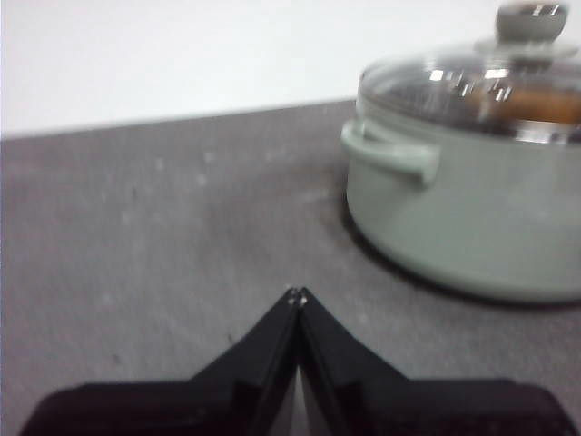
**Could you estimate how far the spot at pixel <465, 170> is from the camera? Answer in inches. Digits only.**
9.6

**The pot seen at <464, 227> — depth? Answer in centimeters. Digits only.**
25.9

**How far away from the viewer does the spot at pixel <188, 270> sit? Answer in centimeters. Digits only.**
34.2

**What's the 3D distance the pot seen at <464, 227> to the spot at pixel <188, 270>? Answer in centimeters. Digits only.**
21.5

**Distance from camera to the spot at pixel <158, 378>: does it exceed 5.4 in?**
Yes

